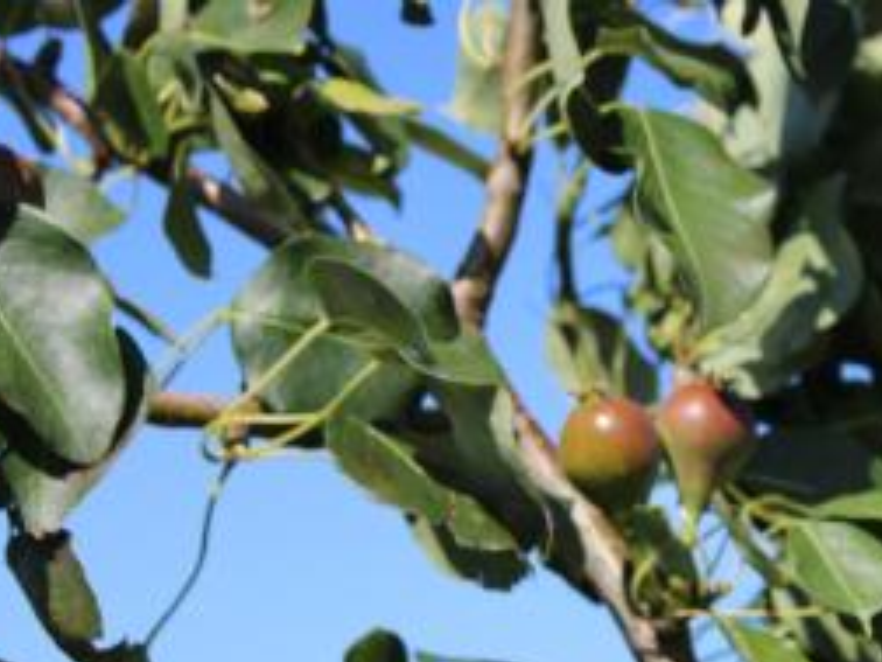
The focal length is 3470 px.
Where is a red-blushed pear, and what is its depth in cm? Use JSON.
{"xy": [701, 439], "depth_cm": 101.5}
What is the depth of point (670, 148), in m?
1.016
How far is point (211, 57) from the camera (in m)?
1.086
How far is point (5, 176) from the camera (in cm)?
95.5
